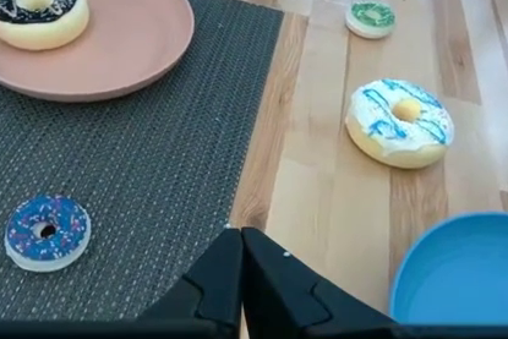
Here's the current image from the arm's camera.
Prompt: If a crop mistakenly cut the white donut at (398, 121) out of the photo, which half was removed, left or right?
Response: right

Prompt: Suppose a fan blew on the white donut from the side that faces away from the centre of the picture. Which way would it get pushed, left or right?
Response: left

